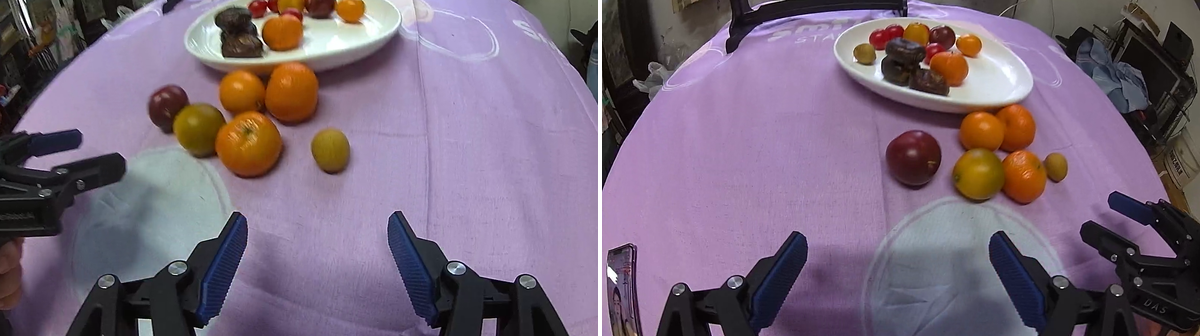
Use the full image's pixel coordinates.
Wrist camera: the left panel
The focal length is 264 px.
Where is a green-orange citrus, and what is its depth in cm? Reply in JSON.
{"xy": [198, 129], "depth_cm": 16.9}
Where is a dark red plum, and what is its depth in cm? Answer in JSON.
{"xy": [167, 107], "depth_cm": 18.9}
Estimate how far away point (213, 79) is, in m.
0.252
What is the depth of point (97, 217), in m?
0.152
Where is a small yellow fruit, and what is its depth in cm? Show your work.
Position in the image: (330, 149)
Edge pixels: (321, 130), (342, 171)
Size in pixels = sqrt((342 - 321)**2 + (171 - 130)**2) = 46 px
Actual size ~ 3.0 cm
Depth = focal length * actual size / size in pixels = 264 * 3.0 / 46 = 17.2 cm
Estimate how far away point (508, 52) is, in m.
0.255
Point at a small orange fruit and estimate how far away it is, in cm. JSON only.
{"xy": [350, 10], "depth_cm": 28.7}
